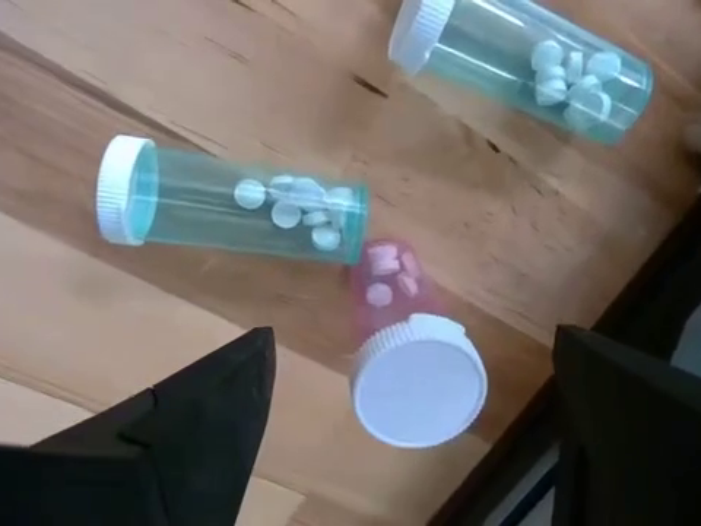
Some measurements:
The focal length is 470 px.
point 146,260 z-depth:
14.3 cm
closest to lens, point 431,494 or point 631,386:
point 631,386
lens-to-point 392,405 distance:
9.2 cm
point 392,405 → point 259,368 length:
2.7 cm
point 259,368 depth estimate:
9.4 cm
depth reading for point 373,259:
14.3 cm
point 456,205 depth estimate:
14.1 cm
